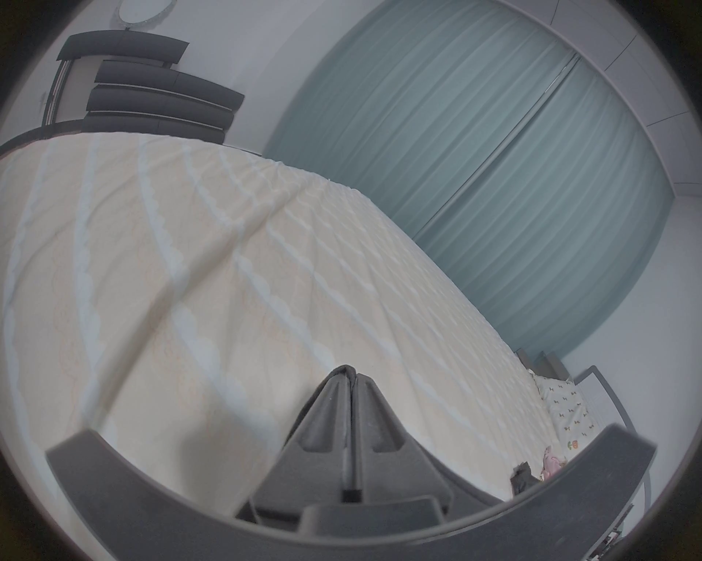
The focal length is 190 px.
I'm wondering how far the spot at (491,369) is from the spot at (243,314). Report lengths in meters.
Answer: approximately 0.600 m
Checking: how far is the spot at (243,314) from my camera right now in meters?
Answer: approximately 0.135 m
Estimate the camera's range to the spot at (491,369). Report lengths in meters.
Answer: approximately 0.424 m
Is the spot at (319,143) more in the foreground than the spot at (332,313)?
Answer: no
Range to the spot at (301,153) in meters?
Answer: approximately 1.479 m
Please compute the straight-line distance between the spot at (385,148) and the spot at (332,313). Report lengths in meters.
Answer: approximately 1.441 m
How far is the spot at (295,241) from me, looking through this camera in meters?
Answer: approximately 0.257 m
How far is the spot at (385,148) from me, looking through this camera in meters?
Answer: approximately 1.204 m
